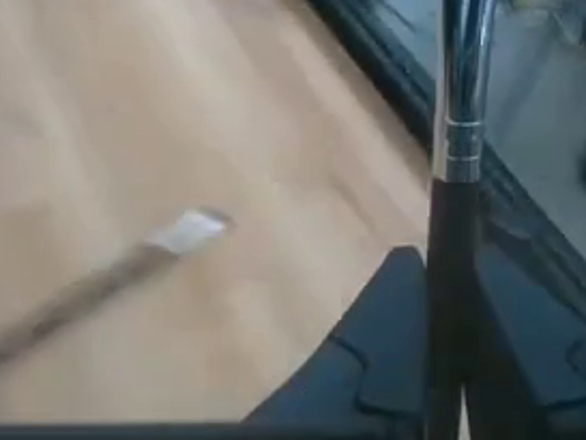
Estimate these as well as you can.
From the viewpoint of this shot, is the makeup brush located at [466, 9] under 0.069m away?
No

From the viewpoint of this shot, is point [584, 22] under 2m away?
No

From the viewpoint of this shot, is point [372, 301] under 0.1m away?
Yes

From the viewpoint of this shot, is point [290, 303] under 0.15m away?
No

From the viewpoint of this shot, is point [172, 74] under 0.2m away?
No

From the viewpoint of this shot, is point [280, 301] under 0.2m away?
No

